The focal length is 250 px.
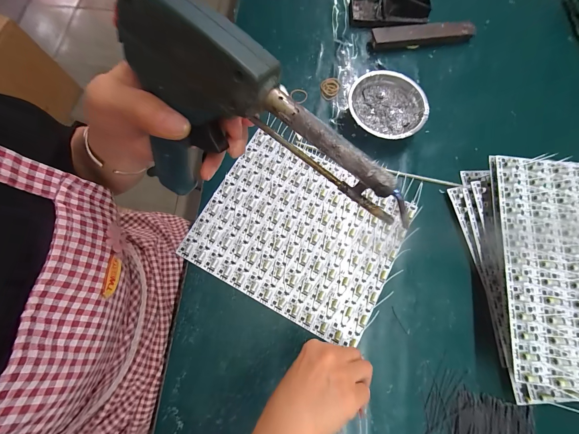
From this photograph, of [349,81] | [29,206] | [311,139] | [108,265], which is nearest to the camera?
[311,139]

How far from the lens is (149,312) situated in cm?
40.0

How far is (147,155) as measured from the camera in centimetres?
21.7

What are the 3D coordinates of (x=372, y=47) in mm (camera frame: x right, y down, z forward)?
(159, -326, 484)

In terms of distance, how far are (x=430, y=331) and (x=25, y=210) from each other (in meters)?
0.475

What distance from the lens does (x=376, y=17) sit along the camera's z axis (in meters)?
0.490

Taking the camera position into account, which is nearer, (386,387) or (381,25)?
(386,387)

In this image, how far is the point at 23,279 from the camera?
19.2 cm

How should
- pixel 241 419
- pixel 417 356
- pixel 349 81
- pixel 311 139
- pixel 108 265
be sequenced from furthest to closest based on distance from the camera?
pixel 349 81, pixel 417 356, pixel 241 419, pixel 108 265, pixel 311 139

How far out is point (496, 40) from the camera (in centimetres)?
53.9

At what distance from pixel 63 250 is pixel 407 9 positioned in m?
0.648

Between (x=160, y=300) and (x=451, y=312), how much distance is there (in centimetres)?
44.8

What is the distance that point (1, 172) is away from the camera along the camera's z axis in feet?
0.658

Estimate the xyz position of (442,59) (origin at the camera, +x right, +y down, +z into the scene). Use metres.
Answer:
(0.304, -0.313, 0.498)

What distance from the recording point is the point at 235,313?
0.353 m

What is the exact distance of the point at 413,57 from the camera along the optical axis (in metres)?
0.492

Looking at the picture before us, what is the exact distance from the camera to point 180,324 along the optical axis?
0.344m

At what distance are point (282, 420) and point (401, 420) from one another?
0.196 m

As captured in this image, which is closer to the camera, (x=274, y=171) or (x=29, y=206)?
(x=29, y=206)

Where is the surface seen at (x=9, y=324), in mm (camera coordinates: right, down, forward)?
(-198, 76, 177)

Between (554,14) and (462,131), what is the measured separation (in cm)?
34.3

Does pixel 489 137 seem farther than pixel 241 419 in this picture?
Yes

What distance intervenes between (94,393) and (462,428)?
1.553 ft
